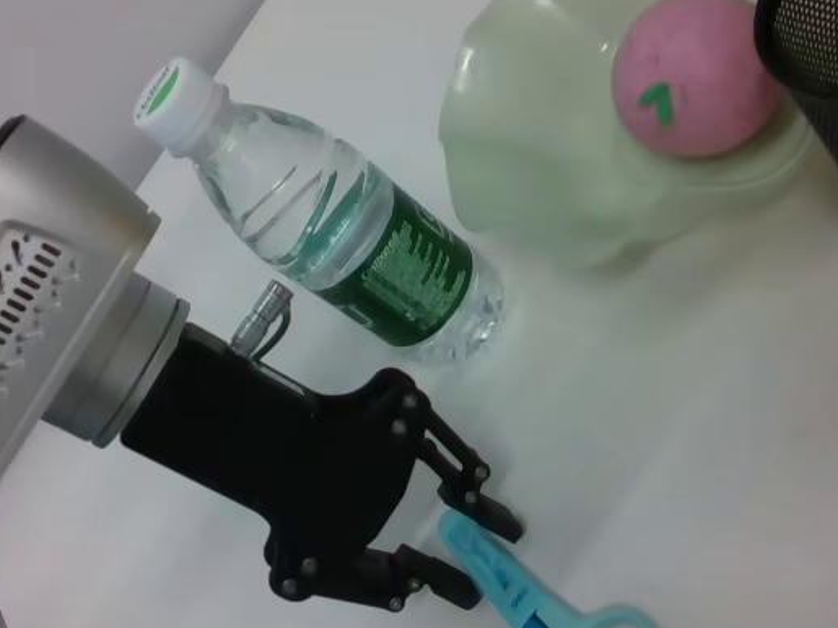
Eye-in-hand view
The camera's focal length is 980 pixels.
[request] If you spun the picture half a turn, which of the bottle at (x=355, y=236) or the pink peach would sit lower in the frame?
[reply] The pink peach
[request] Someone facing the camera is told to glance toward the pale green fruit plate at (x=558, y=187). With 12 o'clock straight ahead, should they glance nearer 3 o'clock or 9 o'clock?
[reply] 9 o'clock
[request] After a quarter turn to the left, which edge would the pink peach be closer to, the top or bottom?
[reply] Top
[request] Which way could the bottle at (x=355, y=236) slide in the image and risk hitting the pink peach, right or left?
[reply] Right
